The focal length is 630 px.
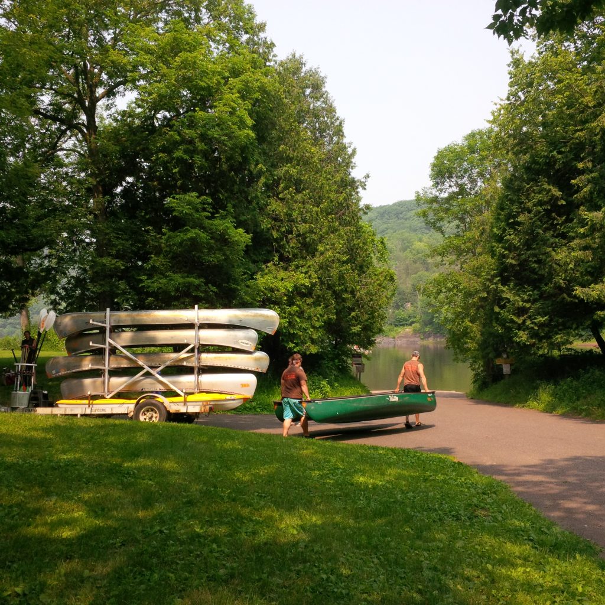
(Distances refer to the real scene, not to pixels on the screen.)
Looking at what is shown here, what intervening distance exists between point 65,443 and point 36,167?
1225cm

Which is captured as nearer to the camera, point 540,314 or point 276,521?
point 276,521

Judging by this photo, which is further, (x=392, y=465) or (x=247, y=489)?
(x=392, y=465)

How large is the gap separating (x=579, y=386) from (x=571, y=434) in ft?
21.9

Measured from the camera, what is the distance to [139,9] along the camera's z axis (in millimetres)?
25281

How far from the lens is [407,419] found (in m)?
16.2

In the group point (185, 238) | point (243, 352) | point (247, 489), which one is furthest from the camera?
point (185, 238)

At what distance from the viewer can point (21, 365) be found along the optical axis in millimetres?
15547

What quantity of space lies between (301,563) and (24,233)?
1864 cm

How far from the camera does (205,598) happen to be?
427cm

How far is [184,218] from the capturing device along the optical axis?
72.2ft

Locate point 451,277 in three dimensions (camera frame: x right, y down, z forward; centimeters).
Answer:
(851, -140, 3594)

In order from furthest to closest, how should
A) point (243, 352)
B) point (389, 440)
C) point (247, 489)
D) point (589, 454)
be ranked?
point (243, 352), point (389, 440), point (589, 454), point (247, 489)

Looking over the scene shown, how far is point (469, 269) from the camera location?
3109 centimetres

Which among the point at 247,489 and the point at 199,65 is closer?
the point at 247,489

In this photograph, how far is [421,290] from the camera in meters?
39.6

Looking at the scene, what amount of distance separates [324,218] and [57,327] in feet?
53.4

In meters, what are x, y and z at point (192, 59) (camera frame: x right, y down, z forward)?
(-3.91, -8.64, 22.28)

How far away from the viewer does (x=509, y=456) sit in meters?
11.2

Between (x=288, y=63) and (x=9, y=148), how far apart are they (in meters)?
21.6

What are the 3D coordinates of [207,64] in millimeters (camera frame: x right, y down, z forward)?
(-3442, -8577, 22625)

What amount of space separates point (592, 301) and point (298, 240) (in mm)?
13772

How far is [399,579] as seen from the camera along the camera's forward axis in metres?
4.82
